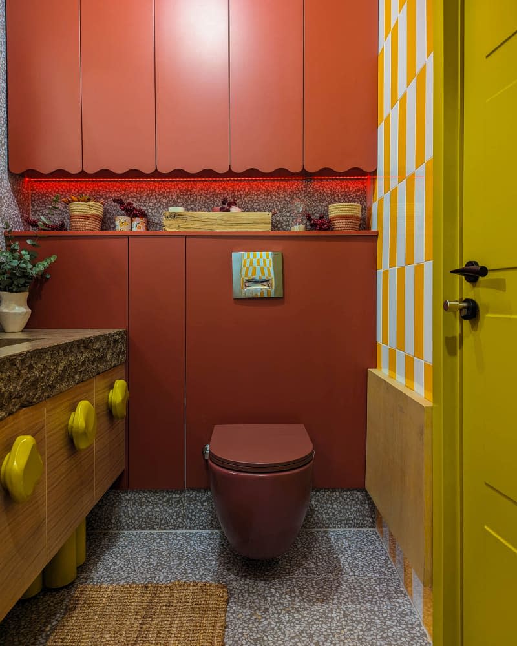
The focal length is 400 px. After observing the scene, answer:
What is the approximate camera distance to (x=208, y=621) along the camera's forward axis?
1278 millimetres

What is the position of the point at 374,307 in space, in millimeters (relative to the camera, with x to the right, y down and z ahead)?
(540, -74, 1863)

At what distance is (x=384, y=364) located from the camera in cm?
177

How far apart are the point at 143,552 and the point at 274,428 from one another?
0.75 m

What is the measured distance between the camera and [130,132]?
187cm

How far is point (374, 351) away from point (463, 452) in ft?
2.52

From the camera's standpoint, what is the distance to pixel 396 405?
4.84ft

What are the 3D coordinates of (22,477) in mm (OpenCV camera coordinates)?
(-523, 342, 887)

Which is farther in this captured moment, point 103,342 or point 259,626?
point 103,342

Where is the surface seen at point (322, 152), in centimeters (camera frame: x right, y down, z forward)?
(30, -79, 187)

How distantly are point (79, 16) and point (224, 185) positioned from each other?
98 centimetres

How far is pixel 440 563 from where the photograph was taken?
46.5 inches

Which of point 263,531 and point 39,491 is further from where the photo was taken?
point 263,531

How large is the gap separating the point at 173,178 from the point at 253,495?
1.55 m

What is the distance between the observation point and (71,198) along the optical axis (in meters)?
1.92

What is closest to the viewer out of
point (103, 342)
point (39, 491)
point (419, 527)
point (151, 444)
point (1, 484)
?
point (1, 484)

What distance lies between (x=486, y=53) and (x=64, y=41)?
1.81 m

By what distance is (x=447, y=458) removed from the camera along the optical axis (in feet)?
3.85

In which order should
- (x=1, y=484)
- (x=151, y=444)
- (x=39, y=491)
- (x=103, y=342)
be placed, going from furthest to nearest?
(x=151, y=444) → (x=103, y=342) → (x=39, y=491) → (x=1, y=484)

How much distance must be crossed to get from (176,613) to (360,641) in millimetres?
587

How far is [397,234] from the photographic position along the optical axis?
1.59 m

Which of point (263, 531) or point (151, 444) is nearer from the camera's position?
point (263, 531)

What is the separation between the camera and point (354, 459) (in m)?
1.86
